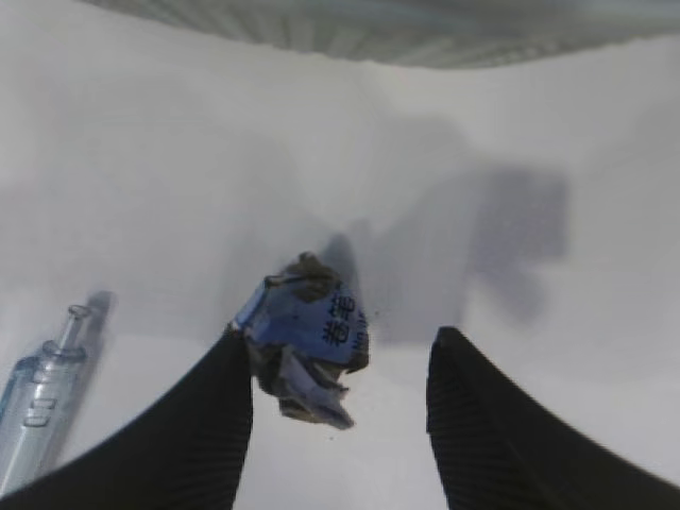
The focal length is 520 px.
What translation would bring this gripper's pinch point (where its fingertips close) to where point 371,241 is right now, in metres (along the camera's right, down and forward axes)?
(0.009, -0.024, 0.021)

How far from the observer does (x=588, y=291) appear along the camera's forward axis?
14.7 cm

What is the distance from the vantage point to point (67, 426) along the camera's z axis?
14.2 centimetres

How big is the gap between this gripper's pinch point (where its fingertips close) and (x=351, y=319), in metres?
0.02

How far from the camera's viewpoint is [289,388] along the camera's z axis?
125 mm

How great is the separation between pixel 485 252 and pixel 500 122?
3.5 cm

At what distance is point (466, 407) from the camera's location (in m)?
0.09

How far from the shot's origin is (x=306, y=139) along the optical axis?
13.7cm

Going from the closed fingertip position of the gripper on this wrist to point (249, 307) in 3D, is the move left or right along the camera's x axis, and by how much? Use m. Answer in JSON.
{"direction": "left", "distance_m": 0.023}

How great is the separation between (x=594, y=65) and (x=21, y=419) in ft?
0.57

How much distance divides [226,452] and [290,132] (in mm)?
78

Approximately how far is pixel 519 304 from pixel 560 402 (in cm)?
3.2

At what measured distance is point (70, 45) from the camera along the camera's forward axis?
0.13 metres

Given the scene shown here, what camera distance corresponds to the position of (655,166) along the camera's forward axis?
0.473 ft

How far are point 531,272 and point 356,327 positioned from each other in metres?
0.05

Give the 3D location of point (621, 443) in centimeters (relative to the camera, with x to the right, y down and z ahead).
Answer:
(8.1, 6.1, 15.3)

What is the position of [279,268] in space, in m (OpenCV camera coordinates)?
(-0.017, 0.009, 0.141)

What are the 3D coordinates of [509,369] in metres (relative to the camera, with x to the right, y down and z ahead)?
(0.048, 0.038, 0.149)

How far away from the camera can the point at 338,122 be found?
0.14 meters

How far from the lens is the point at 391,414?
0.15 meters

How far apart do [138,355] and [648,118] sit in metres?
0.15

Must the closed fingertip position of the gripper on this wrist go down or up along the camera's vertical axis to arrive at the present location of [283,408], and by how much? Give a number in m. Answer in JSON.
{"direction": "down", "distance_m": 0.019}
